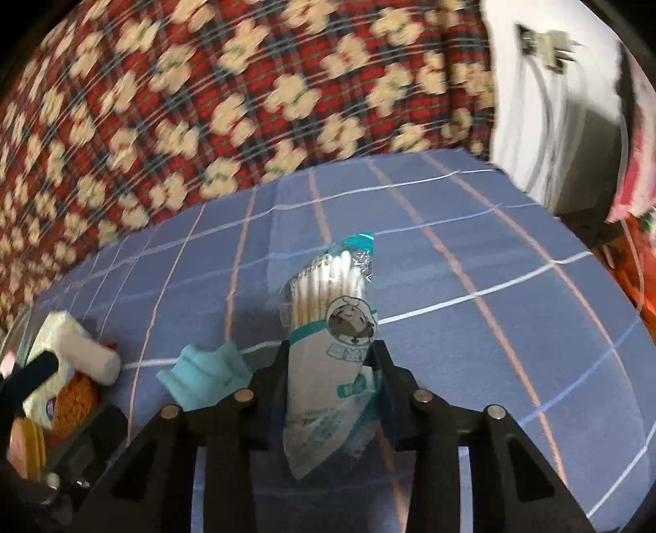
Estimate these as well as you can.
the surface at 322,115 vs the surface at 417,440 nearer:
The surface at 417,440
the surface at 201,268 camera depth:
236mm
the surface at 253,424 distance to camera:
67mm
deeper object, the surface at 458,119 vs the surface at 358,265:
The surface at 458,119
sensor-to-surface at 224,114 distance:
281mm
